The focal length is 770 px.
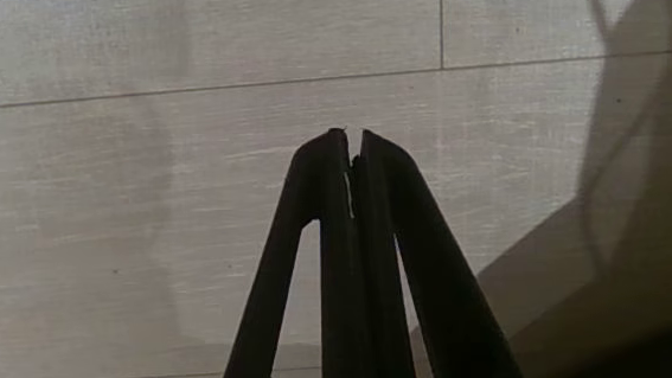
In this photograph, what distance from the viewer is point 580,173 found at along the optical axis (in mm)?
464

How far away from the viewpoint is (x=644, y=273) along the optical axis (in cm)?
49.4

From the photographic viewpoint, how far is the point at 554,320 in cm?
50.5

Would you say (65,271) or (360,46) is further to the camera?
(65,271)

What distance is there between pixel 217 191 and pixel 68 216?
0.094 meters

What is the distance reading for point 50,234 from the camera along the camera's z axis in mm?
464

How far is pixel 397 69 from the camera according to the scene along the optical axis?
1.422 ft

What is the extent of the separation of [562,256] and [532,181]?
5.6 centimetres

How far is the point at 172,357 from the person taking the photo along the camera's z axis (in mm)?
505

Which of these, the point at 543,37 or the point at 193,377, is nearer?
the point at 543,37

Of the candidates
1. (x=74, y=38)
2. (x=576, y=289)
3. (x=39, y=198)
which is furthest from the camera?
(x=576, y=289)

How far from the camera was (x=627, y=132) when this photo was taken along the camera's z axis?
455 millimetres

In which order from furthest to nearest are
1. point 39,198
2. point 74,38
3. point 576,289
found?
point 576,289 > point 39,198 > point 74,38

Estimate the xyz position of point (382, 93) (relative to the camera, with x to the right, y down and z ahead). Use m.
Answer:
(0.025, -0.055, 0.438)

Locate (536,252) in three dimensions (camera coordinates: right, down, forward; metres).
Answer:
(0.123, 0.039, 0.485)

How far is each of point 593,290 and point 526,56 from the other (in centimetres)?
16.2

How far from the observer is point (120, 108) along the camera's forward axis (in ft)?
1.425

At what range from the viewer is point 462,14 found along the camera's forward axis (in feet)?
1.388

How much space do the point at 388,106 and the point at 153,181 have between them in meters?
0.145

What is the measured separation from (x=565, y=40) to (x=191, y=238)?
245mm

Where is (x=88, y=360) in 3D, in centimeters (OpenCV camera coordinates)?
(-16.6, 11.4, 50.4)

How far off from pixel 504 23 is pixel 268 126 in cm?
14.2

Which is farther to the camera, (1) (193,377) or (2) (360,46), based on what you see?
(1) (193,377)
